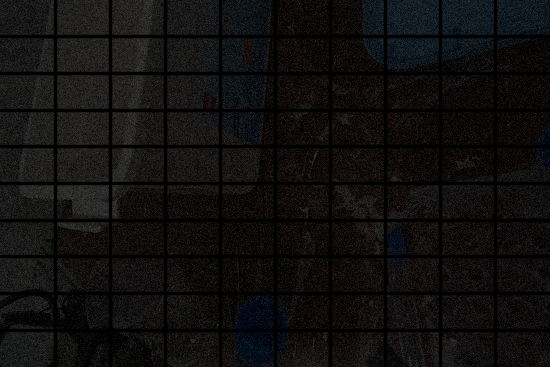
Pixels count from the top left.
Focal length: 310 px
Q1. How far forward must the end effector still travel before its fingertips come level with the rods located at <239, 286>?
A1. Still 199 mm.

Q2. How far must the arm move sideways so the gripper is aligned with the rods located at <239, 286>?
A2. Probably 10 mm to the left.

